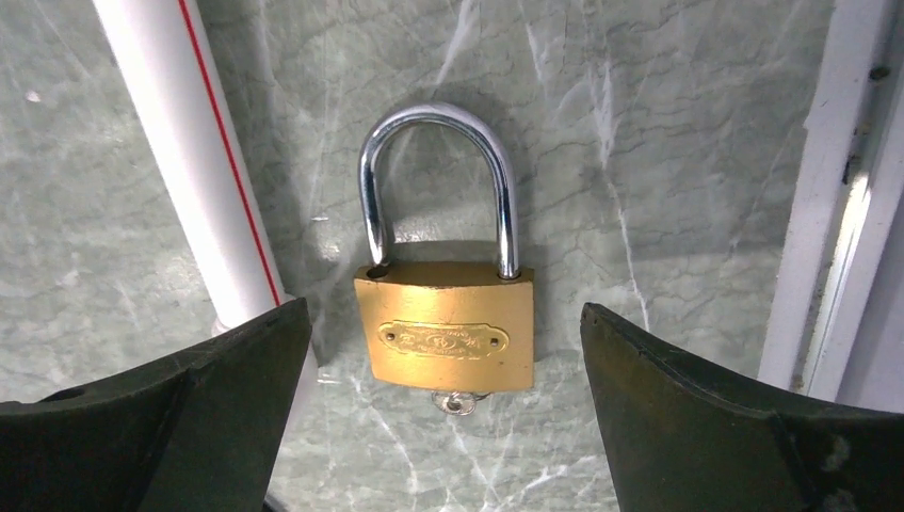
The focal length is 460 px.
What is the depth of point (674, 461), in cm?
8.3
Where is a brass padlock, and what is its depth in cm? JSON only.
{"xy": [447, 309], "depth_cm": 16.6}
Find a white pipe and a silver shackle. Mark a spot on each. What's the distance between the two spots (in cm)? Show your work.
White pipe: at (155, 29), depth ≈ 12.6 cm
Silver shackle: at (434, 112), depth ≈ 14.6 cm
Gap in the image plane ≈ 7.8 cm
Depth gap = 14.6 − 12.6 = 2.0 cm
Distance = √(gap in the image plane² + depth gap²) = √(7.8² + 2.0²) = 8.1 cm
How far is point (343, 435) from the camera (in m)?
0.236
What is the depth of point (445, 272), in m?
0.170
